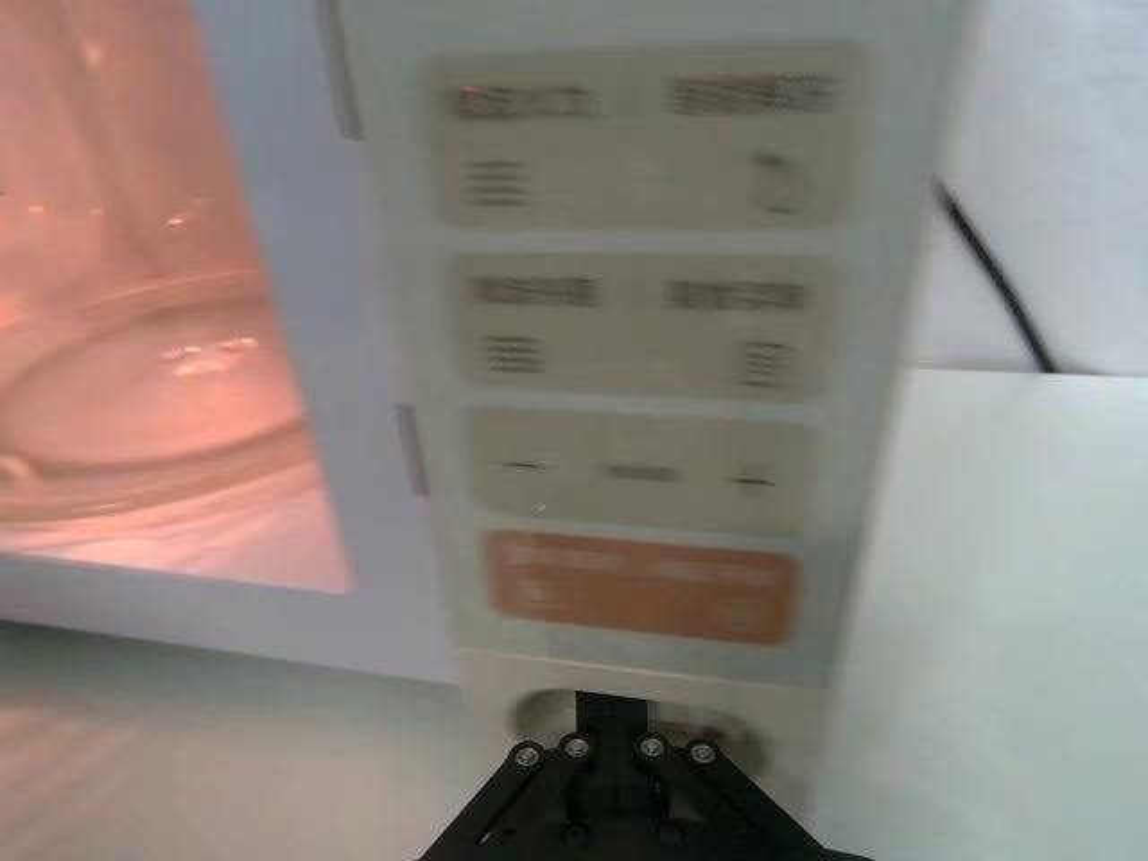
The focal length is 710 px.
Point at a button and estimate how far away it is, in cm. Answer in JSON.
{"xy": [739, 732], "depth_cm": 15.6}
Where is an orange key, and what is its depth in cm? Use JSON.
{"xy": [637, 585], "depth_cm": 13.3}
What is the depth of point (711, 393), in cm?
10.9
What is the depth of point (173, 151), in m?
0.430
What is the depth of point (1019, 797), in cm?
18.8
